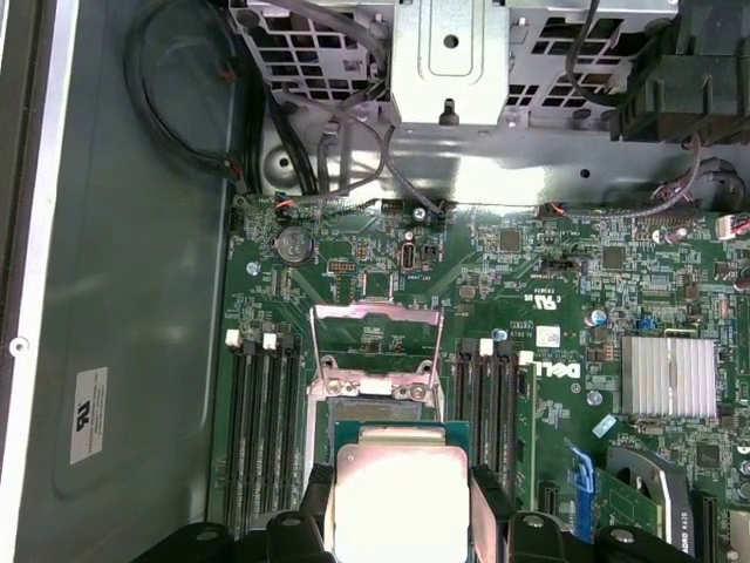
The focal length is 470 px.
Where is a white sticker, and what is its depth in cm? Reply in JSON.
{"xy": [87, 440], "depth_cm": 15.5}
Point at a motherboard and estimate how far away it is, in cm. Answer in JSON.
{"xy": [587, 346], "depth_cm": 25.7}
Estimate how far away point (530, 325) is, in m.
0.26
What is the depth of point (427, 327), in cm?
26.2
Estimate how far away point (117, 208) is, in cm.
16.5
